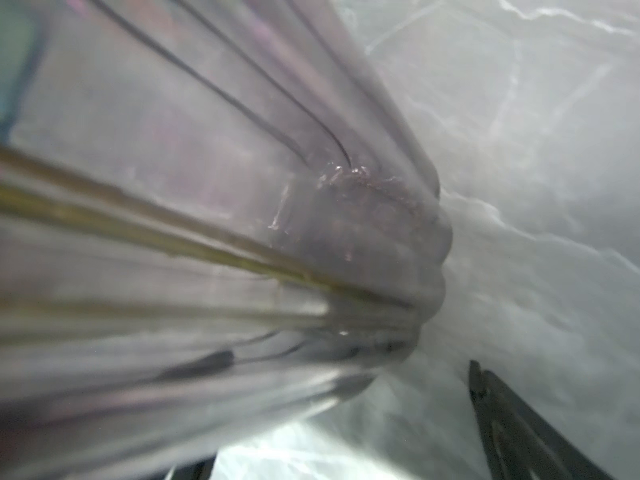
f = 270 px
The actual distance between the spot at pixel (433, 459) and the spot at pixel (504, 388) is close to 4 cm.
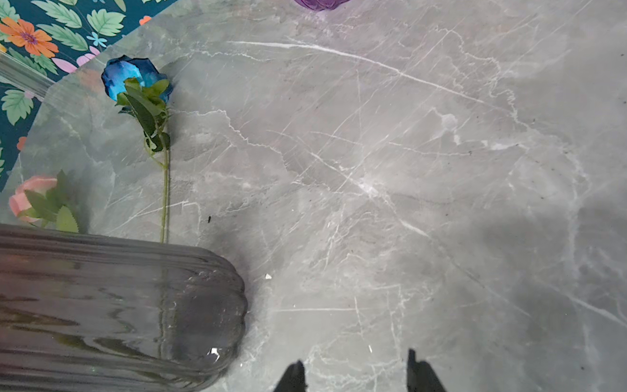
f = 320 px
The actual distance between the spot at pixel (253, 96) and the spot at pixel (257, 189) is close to 11 cm.
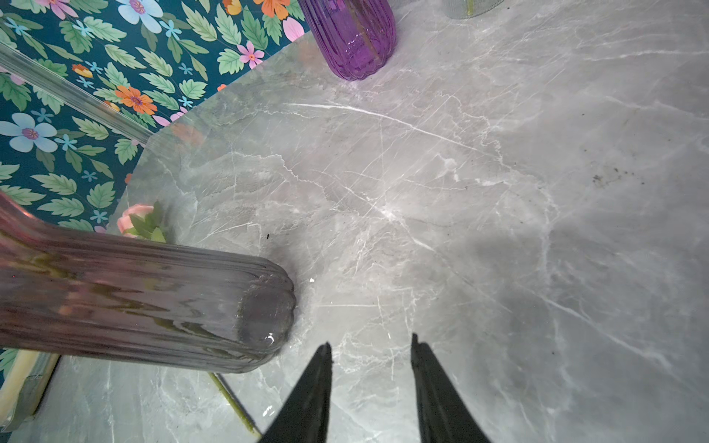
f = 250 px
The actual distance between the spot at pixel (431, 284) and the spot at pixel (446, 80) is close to 21 cm.
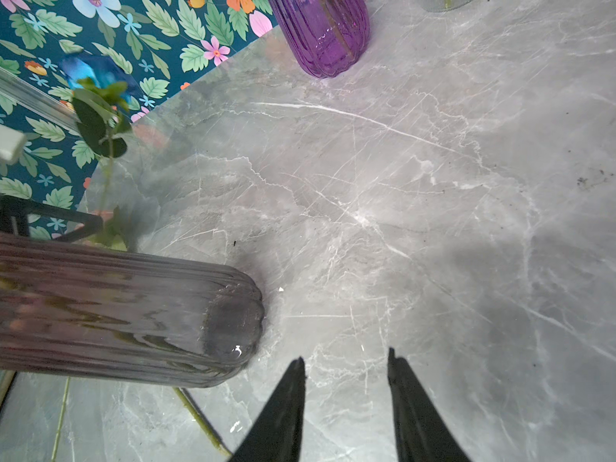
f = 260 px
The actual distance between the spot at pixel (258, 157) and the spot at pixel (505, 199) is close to 30 cm.
